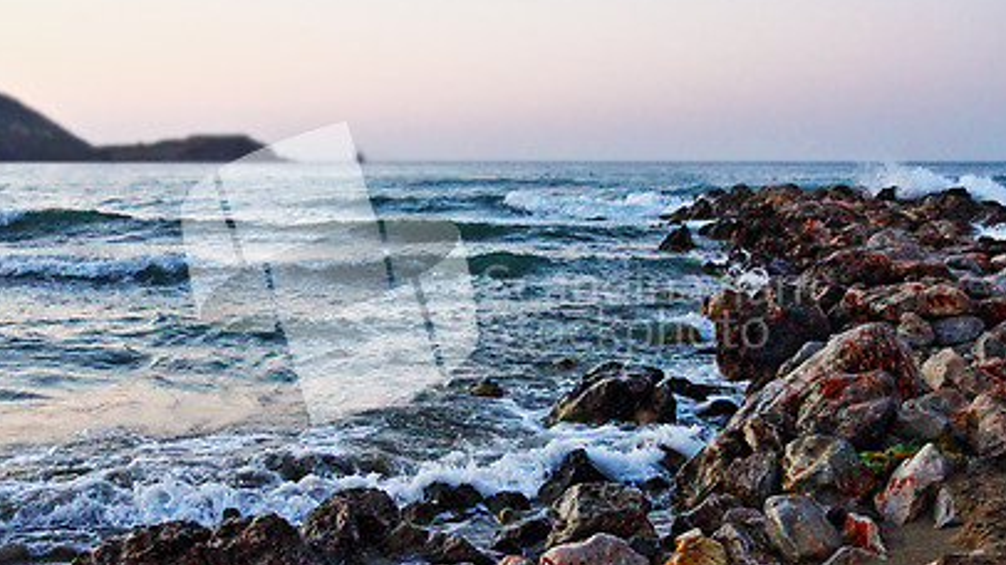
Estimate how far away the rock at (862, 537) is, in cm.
431.6
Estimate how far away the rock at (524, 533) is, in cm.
486.3
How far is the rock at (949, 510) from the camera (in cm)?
446.5
